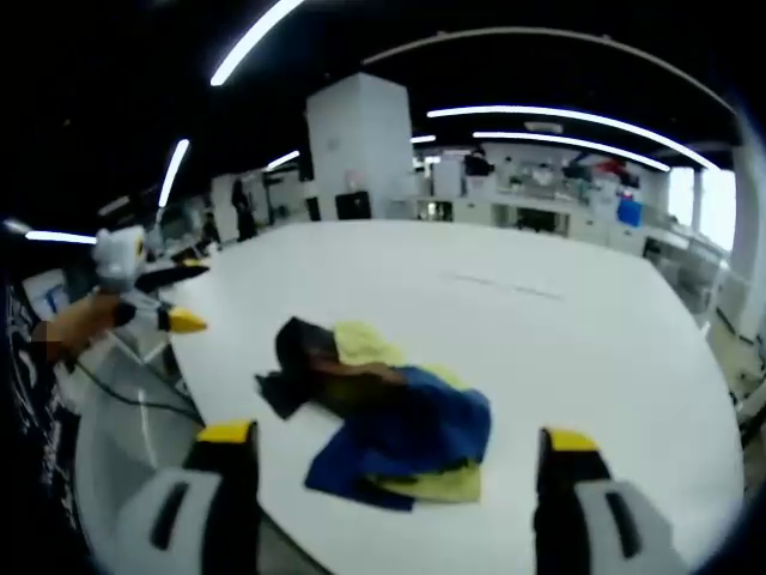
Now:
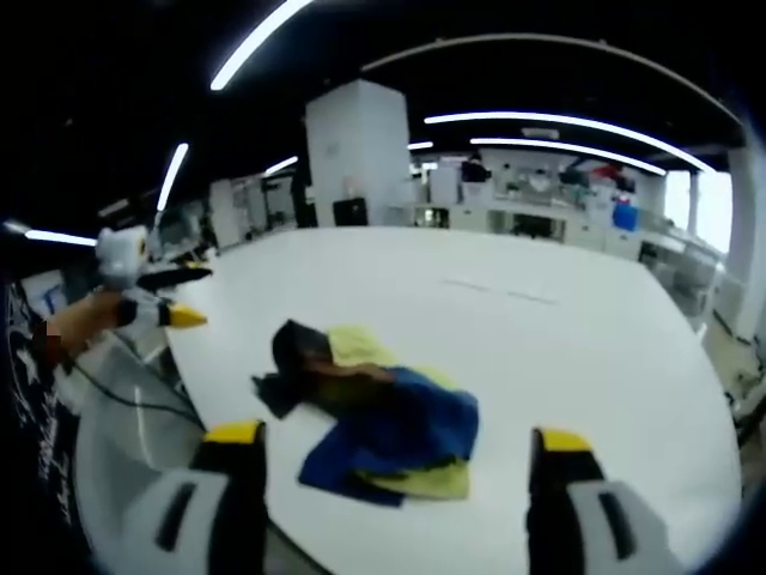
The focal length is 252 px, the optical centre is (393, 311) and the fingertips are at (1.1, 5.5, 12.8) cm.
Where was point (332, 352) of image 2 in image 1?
[338, 350]
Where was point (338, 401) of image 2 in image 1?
[345, 401]
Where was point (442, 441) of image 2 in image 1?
[453, 443]
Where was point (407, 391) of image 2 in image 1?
[419, 392]
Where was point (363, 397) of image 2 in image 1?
[370, 396]
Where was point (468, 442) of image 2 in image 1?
[481, 444]
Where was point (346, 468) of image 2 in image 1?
[355, 472]
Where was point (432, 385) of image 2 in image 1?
[442, 385]
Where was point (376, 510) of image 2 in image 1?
[386, 515]
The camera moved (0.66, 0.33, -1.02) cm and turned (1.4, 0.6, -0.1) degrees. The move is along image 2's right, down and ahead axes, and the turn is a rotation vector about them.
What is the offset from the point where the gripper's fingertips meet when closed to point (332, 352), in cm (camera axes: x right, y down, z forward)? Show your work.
Same point in image 1: (338, 350)
Lens distortion: small
Without the rotation = (338, 350) rotated by (-1.4, -0.6, 0.1) degrees = (335, 356)
Shift in y = 356 - 352 = 4 px, too small to triangulate
Depth ≈ 29.9 cm
Right of the camera ≈ -7.5 cm
Down from the camera ≈ 5.1 cm
Offset = (right, down, depth) - fingertips = (-7.5, 5.1, 29.9) - (1.1, 5.5, 12.8) = (-8.6, -0.4, 17.1) cm
Would closing now pinch that exact spot? no
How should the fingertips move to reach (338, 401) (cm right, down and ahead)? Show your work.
Same point in image 1: (345, 401)
Lens distortion: small
Without the rotation = (345, 401) rotated by (-1.4, -0.6, 0.1) degrees = (342, 408)
Shift in y = 408 - 401 = 7 px, too small to triangulate
Depth ≈ 27.3 cm
Right of the camera ≈ -6.4 cm
Down from the camera ≈ 10.5 cm
Offset = (right, down, depth) - fingertips = (-6.4, 10.5, 27.3) - (1.1, 5.5, 12.8) = (-7.5, 5.0, 14.5) cm
Would closing now pinch that exact spot? no
